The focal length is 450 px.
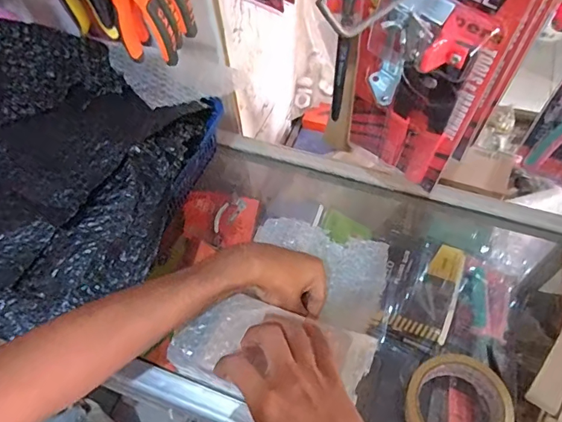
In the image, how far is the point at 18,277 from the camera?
445 mm

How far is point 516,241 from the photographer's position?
871mm

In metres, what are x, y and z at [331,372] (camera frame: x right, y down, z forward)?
(0.042, 0.134, 0.373)

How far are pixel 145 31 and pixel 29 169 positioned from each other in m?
0.20

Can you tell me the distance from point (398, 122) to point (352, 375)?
0.758ft

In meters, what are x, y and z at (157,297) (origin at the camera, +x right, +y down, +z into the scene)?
(-0.107, 0.075, 0.390)

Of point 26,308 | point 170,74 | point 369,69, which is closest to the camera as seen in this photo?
point 369,69

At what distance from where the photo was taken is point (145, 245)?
0.48 m

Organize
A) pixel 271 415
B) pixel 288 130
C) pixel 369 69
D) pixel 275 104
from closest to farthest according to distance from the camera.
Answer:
1. pixel 271 415
2. pixel 369 69
3. pixel 275 104
4. pixel 288 130

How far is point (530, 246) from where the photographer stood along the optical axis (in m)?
0.87

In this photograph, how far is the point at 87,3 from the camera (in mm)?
548

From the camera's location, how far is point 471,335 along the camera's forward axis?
636mm

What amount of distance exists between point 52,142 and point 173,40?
0.17 m

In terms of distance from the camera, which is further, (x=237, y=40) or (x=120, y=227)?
(x=237, y=40)

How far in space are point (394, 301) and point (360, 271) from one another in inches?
5.96

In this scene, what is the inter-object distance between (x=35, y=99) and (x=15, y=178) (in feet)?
0.38

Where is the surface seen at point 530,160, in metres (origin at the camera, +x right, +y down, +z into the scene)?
(0.276, -0.056, 0.496)

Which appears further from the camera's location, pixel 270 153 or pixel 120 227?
pixel 270 153

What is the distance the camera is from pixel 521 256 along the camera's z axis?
0.86m

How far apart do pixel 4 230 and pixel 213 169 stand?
0.39 m

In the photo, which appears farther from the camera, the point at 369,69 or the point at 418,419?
the point at 418,419

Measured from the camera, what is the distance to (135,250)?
1.550 feet

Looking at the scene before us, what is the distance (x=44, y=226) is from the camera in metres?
0.46
